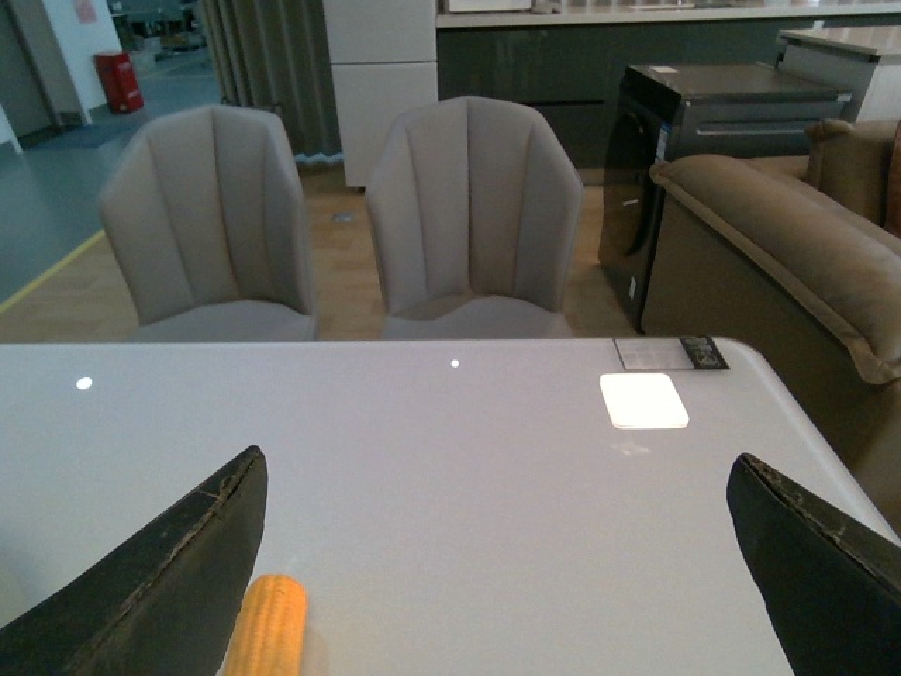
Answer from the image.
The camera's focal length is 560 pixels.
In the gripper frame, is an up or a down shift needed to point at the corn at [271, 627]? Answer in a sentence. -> To aim directly at the corn at [271, 627], the end effector must shift, in its own frame, down.
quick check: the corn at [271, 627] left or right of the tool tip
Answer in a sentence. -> Relative to my fingers, the corn at [271, 627] is on my left.
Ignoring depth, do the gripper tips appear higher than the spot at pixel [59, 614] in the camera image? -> Yes.
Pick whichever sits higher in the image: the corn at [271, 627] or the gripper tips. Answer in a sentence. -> The gripper tips are higher in the image.
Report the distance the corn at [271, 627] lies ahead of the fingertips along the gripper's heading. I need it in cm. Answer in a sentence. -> The approach depth from the fingertips to the corn at [271, 627] is about 15.6 cm.
